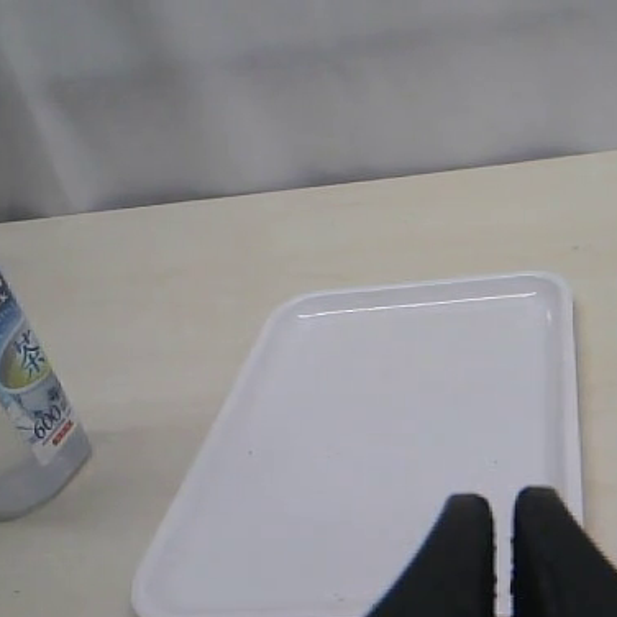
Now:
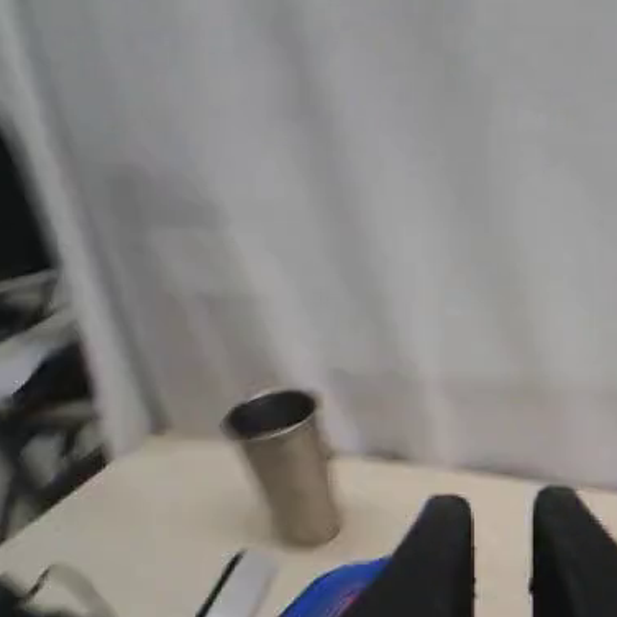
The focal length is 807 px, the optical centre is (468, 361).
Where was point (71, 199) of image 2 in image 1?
out of view
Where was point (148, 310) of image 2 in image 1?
out of view
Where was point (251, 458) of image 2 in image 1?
out of view
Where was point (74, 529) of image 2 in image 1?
out of view
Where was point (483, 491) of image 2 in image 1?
[142, 219]
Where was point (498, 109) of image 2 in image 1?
out of view
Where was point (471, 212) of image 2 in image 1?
out of view
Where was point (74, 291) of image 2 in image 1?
out of view
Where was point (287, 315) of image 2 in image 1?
out of view
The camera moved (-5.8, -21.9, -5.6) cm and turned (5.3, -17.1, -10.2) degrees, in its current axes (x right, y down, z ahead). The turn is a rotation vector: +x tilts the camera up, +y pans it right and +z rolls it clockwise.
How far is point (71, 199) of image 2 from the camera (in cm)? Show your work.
In image 1: out of view, so can't triangulate
Estimated depth ≈ 89.1 cm
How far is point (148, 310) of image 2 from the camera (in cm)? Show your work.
In image 1: out of view, so can't triangulate
Estimated depth ≈ 94.3 cm
